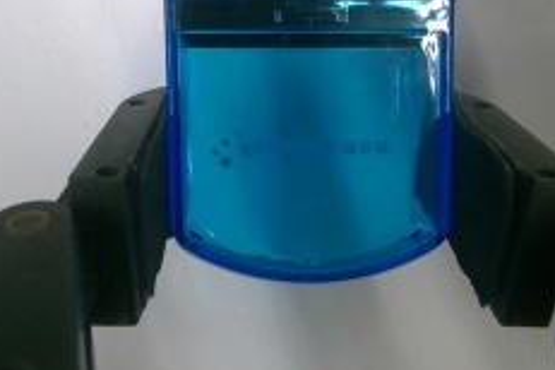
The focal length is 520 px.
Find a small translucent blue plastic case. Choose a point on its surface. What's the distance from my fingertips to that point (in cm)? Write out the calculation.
Where the fingertips would meet: pixel (302, 145), depth ≈ 11.2 cm
Small translucent blue plastic case: pixel (308, 20), depth ≈ 8.7 cm
Ahead = object depth - fingertip depth = 8.7 - 11.2 = -2.5 cm
Right of the fingertips ≈ -0.1 cm
Down from the fingertips ≈ -2.2 cm
Distance = √(ahead² + right² + down²) = √((-2.5)² + (-0.1)² + (-2.2)²) = 3.3 cm
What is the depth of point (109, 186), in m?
0.072
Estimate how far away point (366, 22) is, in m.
0.087
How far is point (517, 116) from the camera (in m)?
0.144
